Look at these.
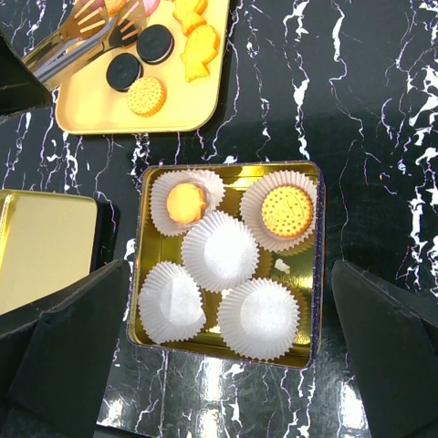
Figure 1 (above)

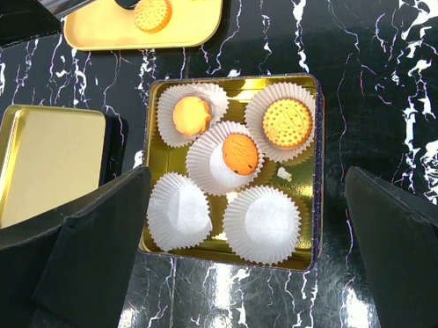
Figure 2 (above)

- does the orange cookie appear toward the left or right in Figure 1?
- Right.
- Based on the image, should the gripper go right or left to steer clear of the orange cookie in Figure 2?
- Left.
